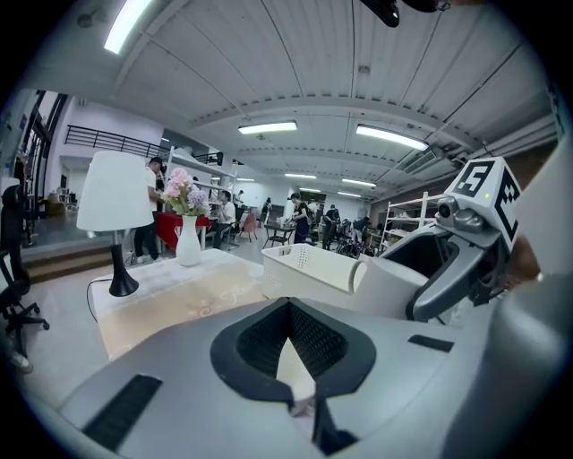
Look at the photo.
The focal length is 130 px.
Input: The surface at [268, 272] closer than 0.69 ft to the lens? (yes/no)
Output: no
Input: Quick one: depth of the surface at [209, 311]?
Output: 0.9 ft
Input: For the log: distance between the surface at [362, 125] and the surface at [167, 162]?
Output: 11.0 ft
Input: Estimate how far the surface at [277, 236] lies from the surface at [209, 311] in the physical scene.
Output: 10.0 ft
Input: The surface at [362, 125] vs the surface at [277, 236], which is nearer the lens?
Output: the surface at [362, 125]
